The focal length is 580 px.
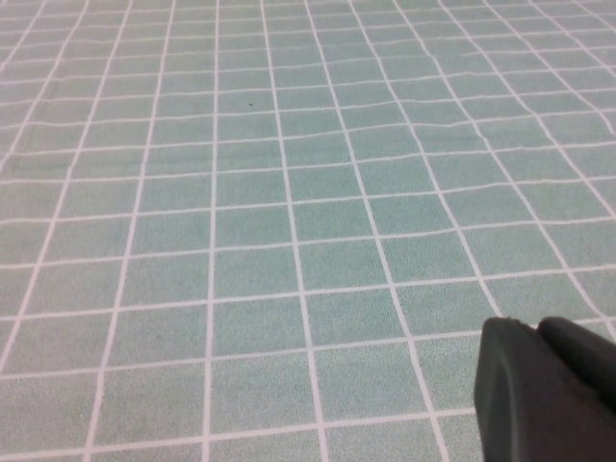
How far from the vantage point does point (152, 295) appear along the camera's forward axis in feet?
0.963

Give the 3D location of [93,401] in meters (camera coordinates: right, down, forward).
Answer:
(-0.089, 0.068, 0.247)

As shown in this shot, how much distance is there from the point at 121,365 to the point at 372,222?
0.156 metres

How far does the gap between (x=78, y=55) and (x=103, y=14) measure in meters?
0.099

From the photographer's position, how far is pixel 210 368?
0.259 metres

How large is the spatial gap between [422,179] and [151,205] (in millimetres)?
168

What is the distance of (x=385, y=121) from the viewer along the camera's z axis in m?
0.425

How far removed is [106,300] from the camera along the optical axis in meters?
0.292

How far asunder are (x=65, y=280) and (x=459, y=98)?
31.1 cm

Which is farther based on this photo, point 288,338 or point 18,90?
point 18,90

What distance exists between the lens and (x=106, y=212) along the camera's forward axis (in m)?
0.347

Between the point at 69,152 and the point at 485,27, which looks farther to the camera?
the point at 485,27

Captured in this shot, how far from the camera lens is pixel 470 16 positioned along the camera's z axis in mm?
578

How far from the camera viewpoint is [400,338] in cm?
27.0

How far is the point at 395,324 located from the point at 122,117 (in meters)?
0.272

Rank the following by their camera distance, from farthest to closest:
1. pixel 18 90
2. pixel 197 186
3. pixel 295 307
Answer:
pixel 18 90
pixel 197 186
pixel 295 307

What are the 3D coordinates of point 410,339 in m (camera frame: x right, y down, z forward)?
(0.049, 0.046, 0.270)

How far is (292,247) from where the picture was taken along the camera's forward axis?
0.319 m

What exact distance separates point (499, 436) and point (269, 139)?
0.353 m

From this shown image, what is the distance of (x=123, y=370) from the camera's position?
259mm

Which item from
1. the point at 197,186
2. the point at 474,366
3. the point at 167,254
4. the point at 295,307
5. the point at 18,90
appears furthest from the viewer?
the point at 18,90

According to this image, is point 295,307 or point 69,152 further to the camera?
point 69,152

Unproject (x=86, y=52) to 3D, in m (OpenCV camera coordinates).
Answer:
(-0.197, -0.169, 0.528)
